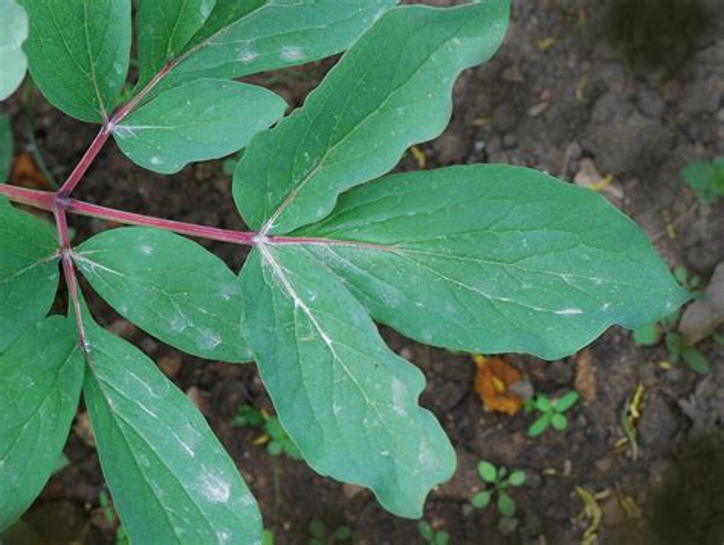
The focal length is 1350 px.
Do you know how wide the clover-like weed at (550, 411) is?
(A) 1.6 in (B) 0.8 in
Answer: B
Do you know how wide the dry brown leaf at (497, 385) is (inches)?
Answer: 0.6 in
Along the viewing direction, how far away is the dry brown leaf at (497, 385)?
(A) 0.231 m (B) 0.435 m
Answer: B
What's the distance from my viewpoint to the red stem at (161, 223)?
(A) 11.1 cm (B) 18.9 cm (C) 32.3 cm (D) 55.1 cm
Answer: C
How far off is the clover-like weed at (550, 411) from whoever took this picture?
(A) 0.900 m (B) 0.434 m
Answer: B
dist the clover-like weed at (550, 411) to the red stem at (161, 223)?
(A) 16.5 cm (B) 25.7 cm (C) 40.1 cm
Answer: A
